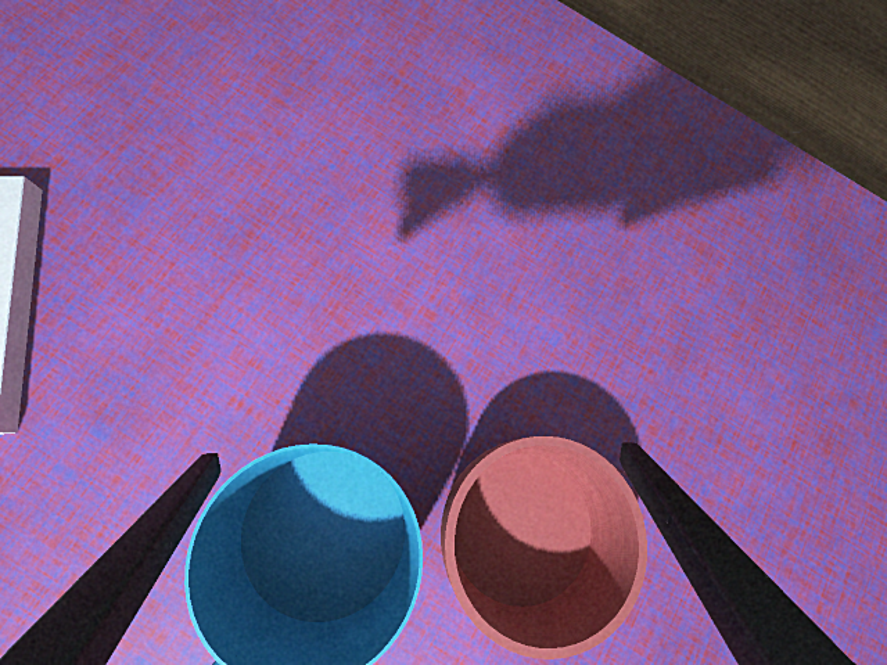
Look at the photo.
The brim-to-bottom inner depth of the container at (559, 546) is 4.2 cm.
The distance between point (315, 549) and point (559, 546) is 12.4 cm.
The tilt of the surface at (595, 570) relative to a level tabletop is 79 degrees.
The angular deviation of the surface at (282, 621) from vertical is 4 degrees.
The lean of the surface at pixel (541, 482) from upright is 90 degrees.
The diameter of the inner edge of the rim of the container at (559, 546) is 8.4 cm.
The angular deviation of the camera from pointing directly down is 15 degrees.
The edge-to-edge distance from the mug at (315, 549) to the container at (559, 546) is 1.2 cm.
